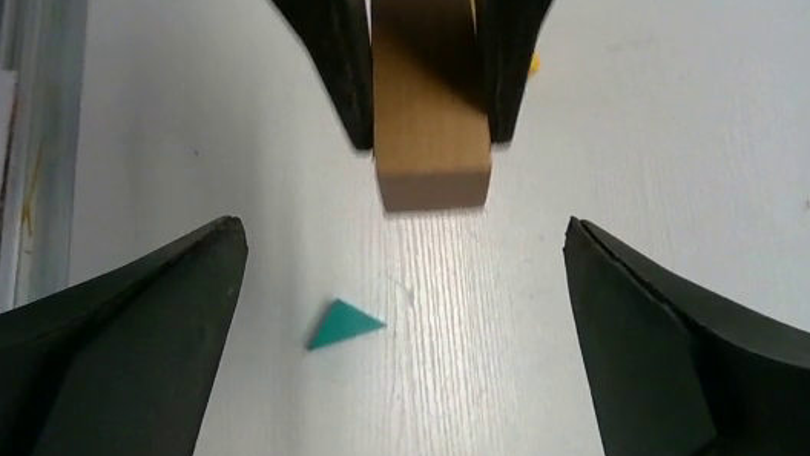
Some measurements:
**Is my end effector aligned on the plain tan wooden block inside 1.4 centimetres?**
nope

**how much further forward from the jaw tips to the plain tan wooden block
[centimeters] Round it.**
roughly 1 centimetre

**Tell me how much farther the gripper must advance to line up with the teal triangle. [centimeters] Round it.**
roughly 7 centimetres

